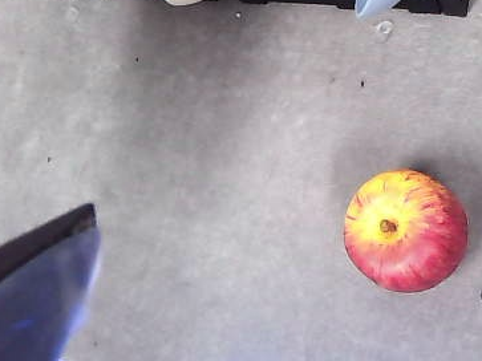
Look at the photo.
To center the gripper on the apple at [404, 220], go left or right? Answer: Right, I think.
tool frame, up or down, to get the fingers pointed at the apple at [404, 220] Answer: Go down.
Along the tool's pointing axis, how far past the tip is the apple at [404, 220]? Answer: Approximately 17.8 centimetres.
